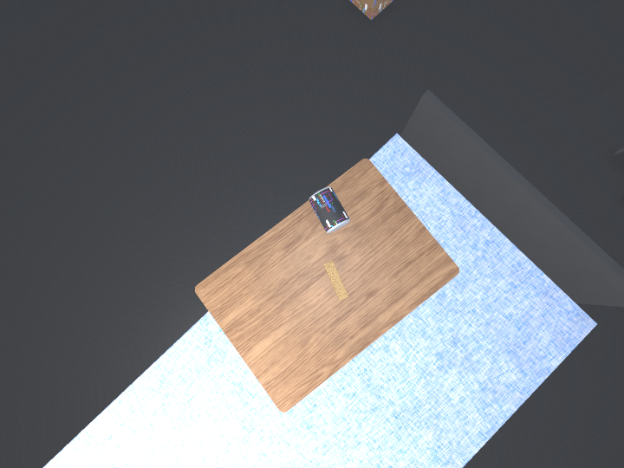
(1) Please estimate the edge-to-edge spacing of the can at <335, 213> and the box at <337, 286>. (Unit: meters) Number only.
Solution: 0.076
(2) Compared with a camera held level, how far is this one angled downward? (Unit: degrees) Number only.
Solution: 82
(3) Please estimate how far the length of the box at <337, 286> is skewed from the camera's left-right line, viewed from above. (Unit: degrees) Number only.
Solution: 66
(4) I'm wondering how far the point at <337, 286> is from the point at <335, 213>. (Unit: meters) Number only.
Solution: 0.194
